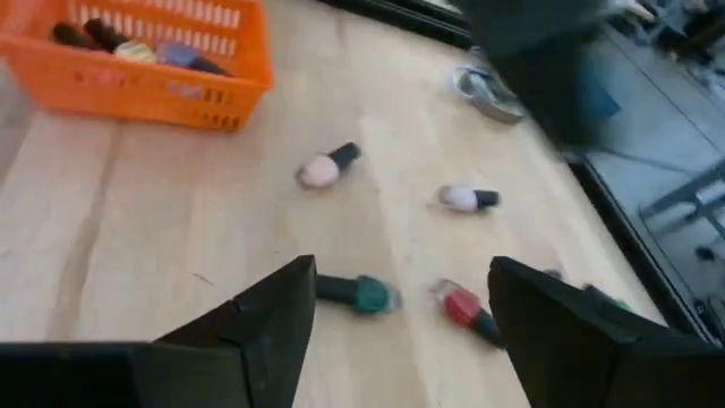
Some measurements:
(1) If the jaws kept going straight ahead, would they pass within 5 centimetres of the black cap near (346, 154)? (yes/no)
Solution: yes
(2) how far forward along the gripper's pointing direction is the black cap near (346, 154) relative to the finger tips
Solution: 19.3 centimetres.
